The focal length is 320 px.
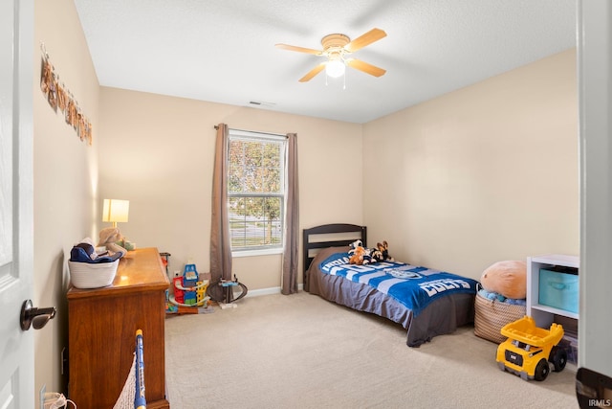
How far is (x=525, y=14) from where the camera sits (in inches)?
88.0

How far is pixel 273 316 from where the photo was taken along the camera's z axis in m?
3.68

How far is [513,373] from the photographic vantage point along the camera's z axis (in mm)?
2428

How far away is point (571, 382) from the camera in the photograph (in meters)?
2.36

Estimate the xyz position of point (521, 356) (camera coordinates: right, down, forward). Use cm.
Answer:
(162, 114, 237)

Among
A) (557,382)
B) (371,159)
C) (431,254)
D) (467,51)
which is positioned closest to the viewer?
(557,382)

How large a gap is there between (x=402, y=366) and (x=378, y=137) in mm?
3422

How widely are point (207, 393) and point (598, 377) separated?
92.5 inches

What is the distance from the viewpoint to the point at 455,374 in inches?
96.2

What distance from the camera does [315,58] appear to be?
9.75ft

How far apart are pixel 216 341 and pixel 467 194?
10.2ft

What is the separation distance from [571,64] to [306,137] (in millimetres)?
3132

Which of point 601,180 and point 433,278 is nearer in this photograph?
point 601,180

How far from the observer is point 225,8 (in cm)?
218

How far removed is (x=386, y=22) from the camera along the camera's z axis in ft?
7.70

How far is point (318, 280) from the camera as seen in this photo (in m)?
4.44

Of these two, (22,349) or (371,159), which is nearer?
(22,349)

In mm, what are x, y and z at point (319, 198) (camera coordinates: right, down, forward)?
(217, -90, 4965)

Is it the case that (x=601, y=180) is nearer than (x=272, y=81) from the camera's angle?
Yes

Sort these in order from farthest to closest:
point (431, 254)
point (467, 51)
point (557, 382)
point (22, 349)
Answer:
point (431, 254), point (467, 51), point (557, 382), point (22, 349)

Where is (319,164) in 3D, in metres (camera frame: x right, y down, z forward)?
(0.22, -0.63, 4.98)

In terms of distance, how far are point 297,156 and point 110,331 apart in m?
3.54

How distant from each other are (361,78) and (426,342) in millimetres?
2739
